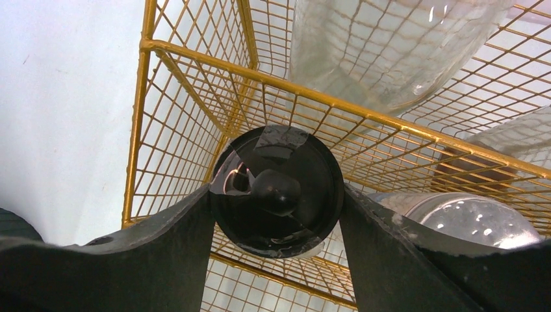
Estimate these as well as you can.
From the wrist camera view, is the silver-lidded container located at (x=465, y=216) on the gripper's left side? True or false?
False
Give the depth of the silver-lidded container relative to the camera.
4.3 in
